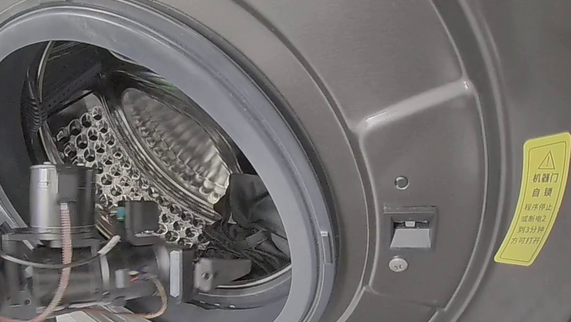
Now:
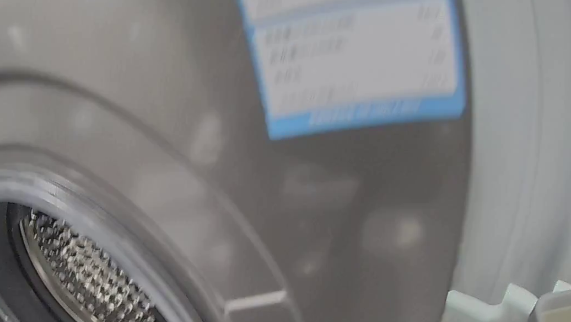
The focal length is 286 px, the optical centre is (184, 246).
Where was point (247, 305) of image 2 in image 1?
[400, 114]
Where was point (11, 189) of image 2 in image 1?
[11, 30]
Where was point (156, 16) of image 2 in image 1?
out of view
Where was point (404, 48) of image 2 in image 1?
out of view
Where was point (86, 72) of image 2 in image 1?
out of view
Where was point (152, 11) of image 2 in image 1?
out of view
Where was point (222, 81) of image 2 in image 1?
out of view
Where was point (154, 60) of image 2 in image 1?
out of view
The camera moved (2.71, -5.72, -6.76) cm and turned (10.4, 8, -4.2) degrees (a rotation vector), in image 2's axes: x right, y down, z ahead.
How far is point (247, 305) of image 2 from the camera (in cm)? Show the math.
Same point in image 1: (400, 114)
Lens distortion: too large to triangulate
Depth by eye: about 15.6 cm
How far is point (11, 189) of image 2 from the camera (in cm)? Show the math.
Same point in image 1: (11, 30)
Lens distortion: too large to triangulate
Depth by eye: about 18.7 cm
